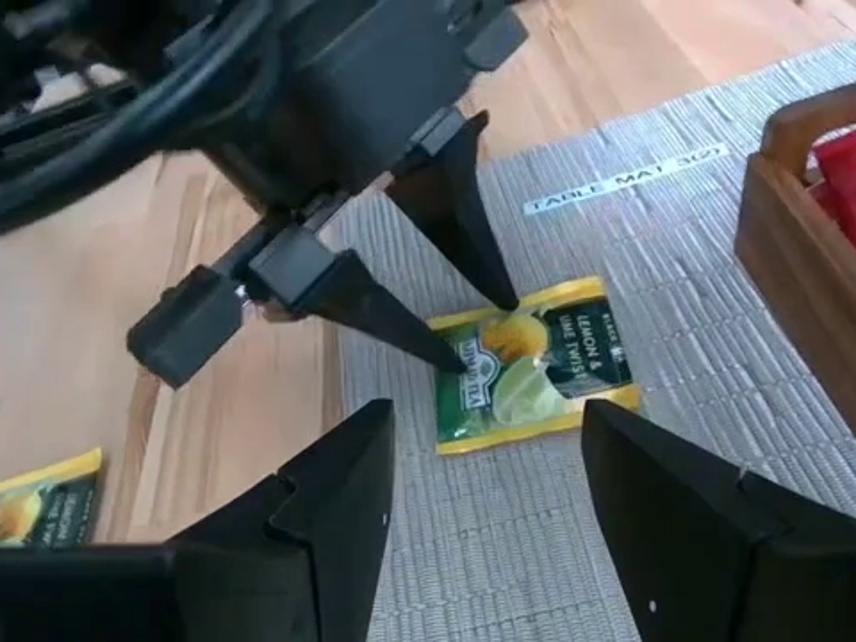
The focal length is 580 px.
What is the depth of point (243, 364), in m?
0.277
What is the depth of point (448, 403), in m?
0.227
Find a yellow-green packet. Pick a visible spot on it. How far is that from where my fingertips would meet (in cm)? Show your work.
Where the fingertips would meet: pixel (501, 419), depth ≈ 10.9 cm
Yellow-green packet: pixel (543, 353), depth ≈ 22.8 cm
Forward = object depth − fingertip depth = 22.8 − 10.9 = 11.9 cm
Right of the fingertips ≈ 2.8 cm
Down from the fingertips ≈ -0.5 cm
Distance = √(forward² + right² + down²) = √(11.9² + 2.8² + (-0.5)²) = 12.2 cm
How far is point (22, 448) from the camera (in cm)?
28.5
